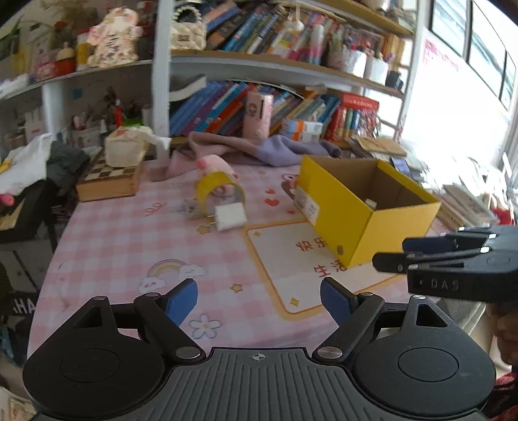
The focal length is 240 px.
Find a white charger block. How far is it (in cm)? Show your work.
Pixel: (229, 217)
Edge pixels: (214, 219), (245, 212)
Apparent size = sqrt((245 - 214)**2 + (219 - 212)**2) = 32 px
Physical size ~ 5.7 cm
Distance = focal length * physical size / apparent size = 240 * 5.7 / 32 = 42.8 cm
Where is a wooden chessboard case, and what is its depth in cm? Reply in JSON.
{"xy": [103, 181], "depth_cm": 44.6}
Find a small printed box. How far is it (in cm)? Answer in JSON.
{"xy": [294, 126], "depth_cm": 77.0}
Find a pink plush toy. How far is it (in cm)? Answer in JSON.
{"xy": [209, 164], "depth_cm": 50.1}
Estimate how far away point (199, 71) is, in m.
0.765
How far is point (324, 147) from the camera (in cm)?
80.5
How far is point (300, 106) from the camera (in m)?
0.790
